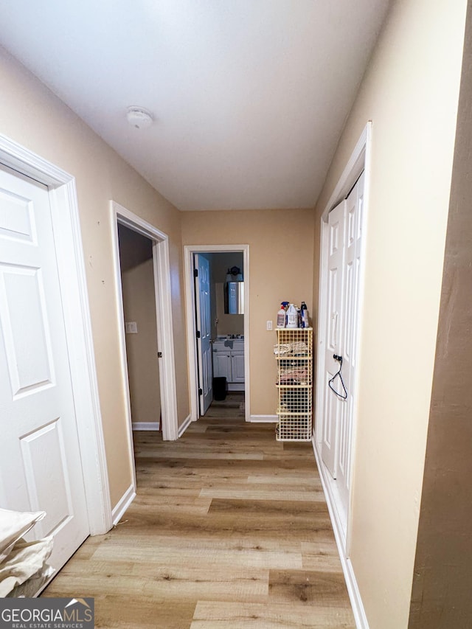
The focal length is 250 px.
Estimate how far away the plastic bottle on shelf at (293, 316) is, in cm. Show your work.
Edges: (292, 303), (292, 328)
Real span ≈ 25.6 cm
Span in pixels = 328 − 303 = 25 px
Distance from the camera = focal length × real span ÷ span in pixels = 250 × 25.6 ÷ 25 = 256.0 cm
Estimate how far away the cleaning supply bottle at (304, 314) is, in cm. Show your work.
Edges: (303, 301), (305, 328)
Real span ≈ 27.6 cm
Span in pixels = √((305 − 303)² + (328 − 301)²) = 27 px
Distance from the camera = focal length × real span ÷ span in pixels = 250 × 27.6 ÷ 27 = 255.6 cm
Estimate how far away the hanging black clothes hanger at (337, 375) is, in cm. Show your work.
Edges: (334, 353), (341, 399)
Real span ≈ 31.6 cm
Span in pixels = √((341 − 334)² + (399 − 353)²) = 47 px
Distance from the camera = focal length × real span ÷ span in pixels = 250 × 31.6 ÷ 47 = 168.1 cm
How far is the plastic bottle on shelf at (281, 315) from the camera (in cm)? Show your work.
Edges: (281, 303), (280, 328)
Real span ≈ 25.9 cm
Span in pixels = √((281 − 280)² + (328 − 303)²) = 25 px
Distance from the camera = focal length × real span ÷ span in pixels = 250 × 25.9 ÷ 25 = 259.0 cm
